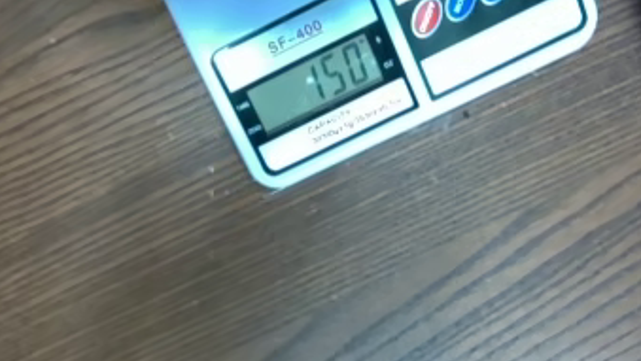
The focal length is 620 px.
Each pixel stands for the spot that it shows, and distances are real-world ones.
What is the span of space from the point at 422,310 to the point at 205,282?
101 mm

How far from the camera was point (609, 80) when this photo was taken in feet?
0.902

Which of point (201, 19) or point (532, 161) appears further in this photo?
point (532, 161)

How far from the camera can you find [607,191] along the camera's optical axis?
28.1cm

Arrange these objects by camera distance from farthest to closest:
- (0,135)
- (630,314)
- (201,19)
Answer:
(630,314) → (0,135) → (201,19)

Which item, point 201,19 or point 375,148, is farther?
point 375,148

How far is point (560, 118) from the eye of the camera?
0.905 ft

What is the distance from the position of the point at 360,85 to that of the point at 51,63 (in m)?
0.134

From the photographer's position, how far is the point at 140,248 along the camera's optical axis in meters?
0.275

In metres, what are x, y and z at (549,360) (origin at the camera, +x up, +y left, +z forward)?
(-0.084, -0.106, 0.289)

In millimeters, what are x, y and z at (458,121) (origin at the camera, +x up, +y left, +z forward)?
(25, -59, 274)

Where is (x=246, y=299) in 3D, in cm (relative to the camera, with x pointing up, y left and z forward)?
(-5.5, 3.4, 28.0)

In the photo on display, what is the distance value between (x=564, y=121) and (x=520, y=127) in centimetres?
1.9

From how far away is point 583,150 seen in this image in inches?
10.95

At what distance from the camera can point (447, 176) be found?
27.7 centimetres

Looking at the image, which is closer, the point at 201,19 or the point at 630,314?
the point at 201,19

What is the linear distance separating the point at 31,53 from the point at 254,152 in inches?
4.27

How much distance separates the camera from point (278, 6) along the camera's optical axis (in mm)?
244

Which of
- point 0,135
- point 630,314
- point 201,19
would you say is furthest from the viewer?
point 630,314

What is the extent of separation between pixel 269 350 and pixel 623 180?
176 mm

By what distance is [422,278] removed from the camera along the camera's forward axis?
28.2 cm

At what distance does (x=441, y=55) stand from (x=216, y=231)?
0.400 ft

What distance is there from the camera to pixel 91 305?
10.91 inches
